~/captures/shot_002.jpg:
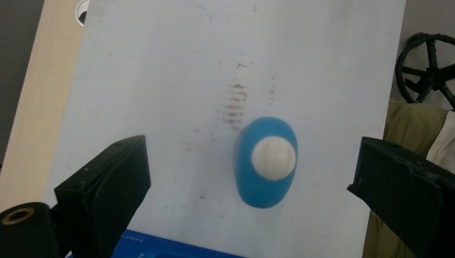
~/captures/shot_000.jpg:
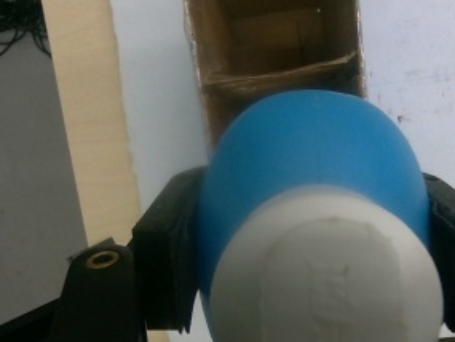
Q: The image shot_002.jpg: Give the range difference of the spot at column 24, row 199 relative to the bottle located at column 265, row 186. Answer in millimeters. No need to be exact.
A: 194 millimetres
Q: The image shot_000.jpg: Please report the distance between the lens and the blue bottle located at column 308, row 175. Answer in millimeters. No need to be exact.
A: 73 millimetres
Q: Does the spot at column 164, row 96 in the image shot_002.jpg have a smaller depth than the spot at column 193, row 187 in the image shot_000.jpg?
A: no
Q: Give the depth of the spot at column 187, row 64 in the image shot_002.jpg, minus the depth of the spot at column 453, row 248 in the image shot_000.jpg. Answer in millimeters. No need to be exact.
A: 298 millimetres
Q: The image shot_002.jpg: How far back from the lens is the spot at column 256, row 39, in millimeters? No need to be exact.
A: 372 millimetres
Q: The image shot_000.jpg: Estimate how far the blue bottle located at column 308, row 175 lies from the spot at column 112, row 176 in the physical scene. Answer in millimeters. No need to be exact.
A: 400 millimetres
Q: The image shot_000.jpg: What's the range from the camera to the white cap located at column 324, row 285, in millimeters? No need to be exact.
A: 57 millimetres
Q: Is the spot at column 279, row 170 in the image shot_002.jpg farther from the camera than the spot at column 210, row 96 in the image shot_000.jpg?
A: no
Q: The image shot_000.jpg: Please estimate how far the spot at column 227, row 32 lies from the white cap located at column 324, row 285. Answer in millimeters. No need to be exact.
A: 319 millimetres
